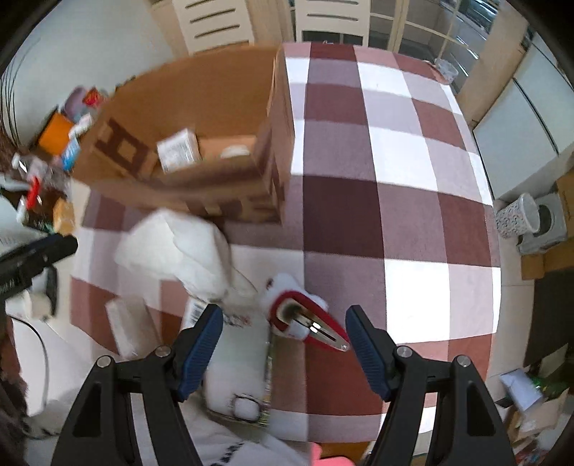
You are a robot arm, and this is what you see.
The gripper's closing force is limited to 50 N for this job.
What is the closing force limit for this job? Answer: 50 N
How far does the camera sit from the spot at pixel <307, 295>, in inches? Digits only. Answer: 8.5
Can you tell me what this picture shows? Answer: A gripper with two dark fingers reaches over a table with a checked cloth, which holds an open cardboard box, some crumpled white material and a small red and white item.
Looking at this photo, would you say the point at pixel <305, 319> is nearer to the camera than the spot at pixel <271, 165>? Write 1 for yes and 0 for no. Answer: 0
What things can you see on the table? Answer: An open cardboard box, crumpled white material, a red and white item and a checked cloth
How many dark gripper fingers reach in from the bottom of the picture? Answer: Two
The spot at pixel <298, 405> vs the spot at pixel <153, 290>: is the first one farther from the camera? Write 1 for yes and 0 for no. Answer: 0
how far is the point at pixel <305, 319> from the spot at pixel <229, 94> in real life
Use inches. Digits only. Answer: 9.7
